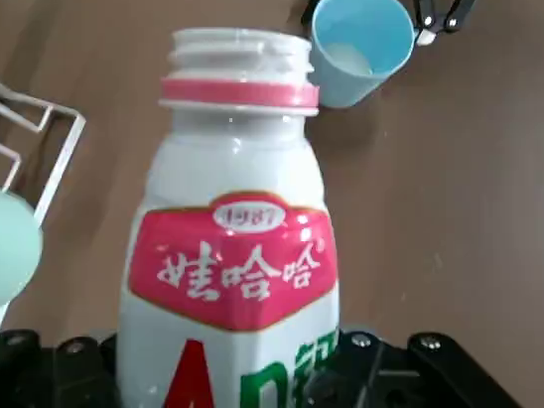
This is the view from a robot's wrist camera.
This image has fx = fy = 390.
Input: Would the red label go between two walls 10 mm apart?
Output: no
Input: Need the red label's length. Give it in millimetres. Digits only.
Output: 47
